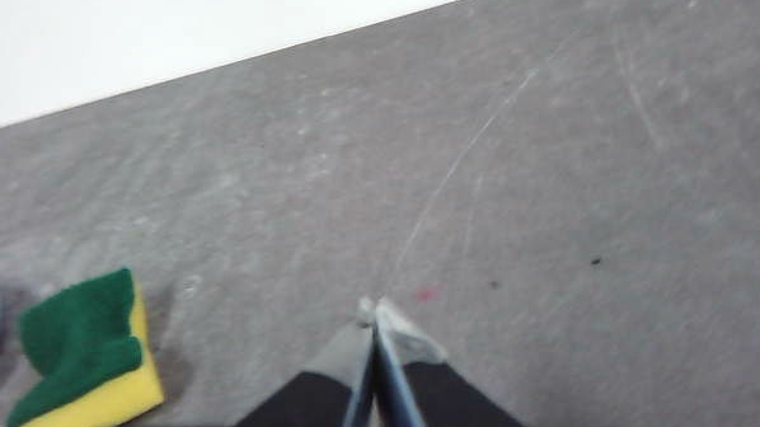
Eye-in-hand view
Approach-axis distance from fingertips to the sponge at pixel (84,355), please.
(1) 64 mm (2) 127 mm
2
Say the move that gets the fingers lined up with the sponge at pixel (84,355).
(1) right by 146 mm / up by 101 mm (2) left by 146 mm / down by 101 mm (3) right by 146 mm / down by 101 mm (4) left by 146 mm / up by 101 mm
2
